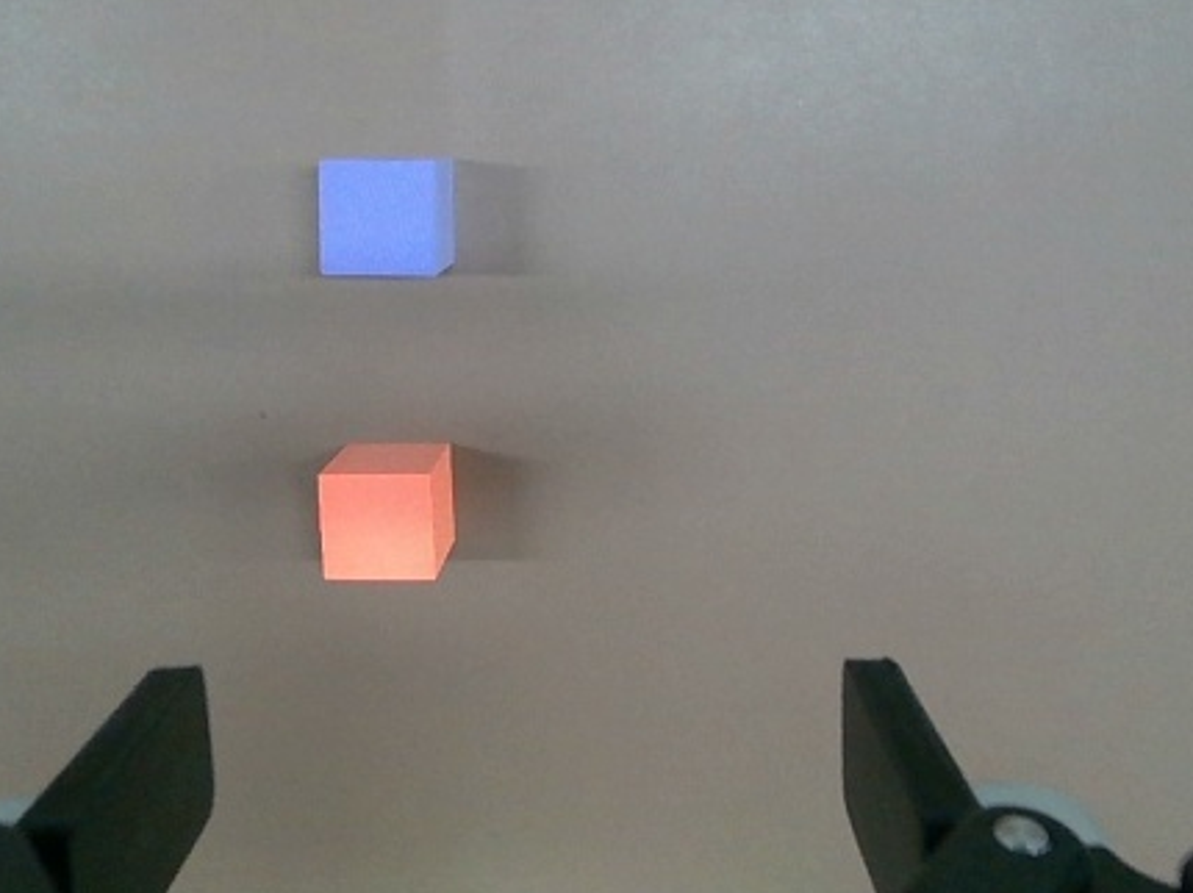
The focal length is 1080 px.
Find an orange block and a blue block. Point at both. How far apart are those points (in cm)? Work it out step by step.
Orange block: at (384, 492), depth ≈ 57.6 cm
Blue block: at (384, 209), depth ≈ 55.0 cm
Offset across the image ≈ 15.0 cm
Depth offset = 57.6 − 55.0 = 2.6 cm
Straight-line distance = √(offset across the image² + depth offset²) = √(15.0² + 2.6²) = 15.2 cm
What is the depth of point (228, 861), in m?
0.68
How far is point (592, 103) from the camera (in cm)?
60.0
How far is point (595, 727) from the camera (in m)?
0.66
